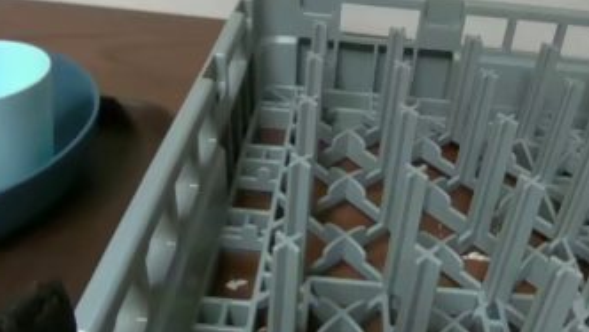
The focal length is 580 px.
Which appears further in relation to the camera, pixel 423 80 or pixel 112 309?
pixel 423 80

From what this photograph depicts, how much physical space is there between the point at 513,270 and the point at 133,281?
18.2 centimetres

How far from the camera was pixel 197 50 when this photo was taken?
1.794ft

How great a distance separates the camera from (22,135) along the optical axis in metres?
0.311

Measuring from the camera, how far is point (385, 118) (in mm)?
420

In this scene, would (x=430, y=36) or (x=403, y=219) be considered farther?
(x=430, y=36)

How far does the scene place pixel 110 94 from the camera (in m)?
0.474

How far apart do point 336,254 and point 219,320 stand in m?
0.073

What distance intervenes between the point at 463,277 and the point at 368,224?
0.231ft

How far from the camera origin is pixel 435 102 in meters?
0.446

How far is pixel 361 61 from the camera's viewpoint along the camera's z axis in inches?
17.62

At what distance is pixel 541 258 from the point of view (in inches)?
12.09

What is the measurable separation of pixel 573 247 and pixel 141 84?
0.352 metres

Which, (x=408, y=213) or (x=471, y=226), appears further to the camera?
(x=471, y=226)

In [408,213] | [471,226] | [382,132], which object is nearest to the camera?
[408,213]

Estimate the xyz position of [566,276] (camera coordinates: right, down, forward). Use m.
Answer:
(0.105, 0.042, 0.218)

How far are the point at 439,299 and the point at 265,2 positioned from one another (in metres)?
0.242

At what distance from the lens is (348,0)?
0.421 m

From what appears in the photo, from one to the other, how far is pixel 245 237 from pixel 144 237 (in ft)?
0.411

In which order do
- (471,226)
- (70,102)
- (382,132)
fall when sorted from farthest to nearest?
(382,132)
(70,102)
(471,226)

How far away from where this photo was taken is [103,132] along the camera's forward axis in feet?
1.412

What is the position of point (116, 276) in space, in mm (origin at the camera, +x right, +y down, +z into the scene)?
(-56, 34, 191)

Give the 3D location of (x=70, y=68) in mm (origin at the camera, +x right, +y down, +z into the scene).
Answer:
(-152, -67, 399)
